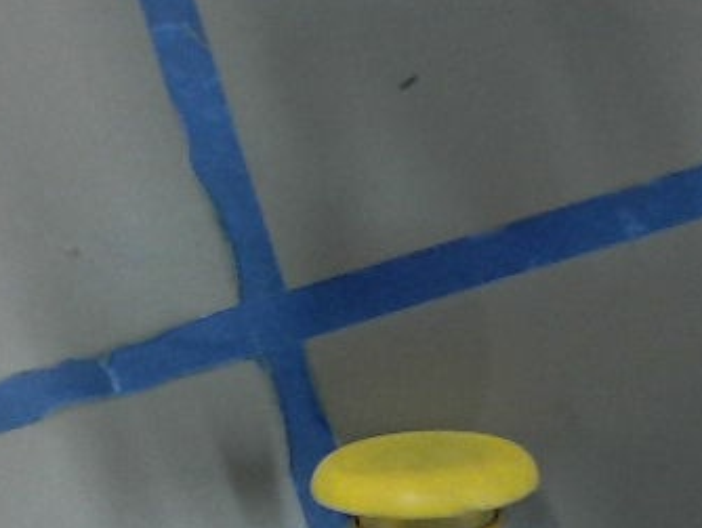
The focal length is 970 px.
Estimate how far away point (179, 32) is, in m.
0.18
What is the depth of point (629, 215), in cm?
18.8
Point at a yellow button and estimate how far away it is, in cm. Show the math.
Location: (413, 474)
Endpoints: (314, 475), (537, 475)
Size in pixels = 537 - 314 = 223 px
Actual size ≈ 3.8 cm
Distance = focal length × actual size / size in pixels = 970 × 3.8 / 223 = 16.5 cm
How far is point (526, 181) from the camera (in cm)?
18.7
